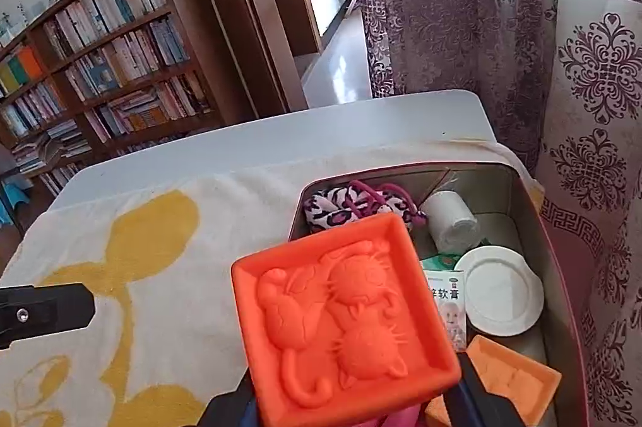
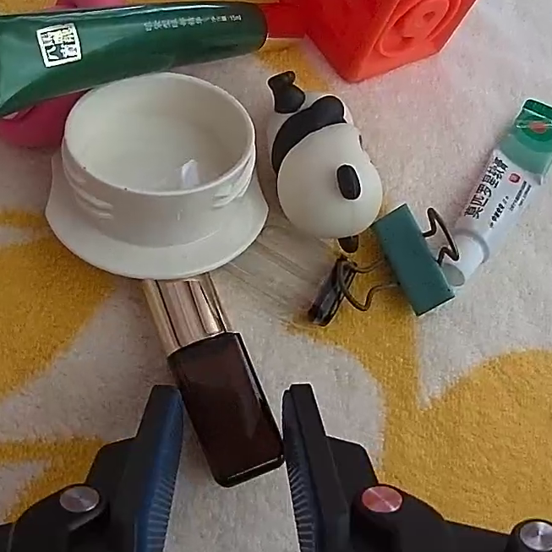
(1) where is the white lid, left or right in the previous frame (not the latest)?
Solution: right
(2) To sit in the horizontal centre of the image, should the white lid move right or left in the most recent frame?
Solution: right
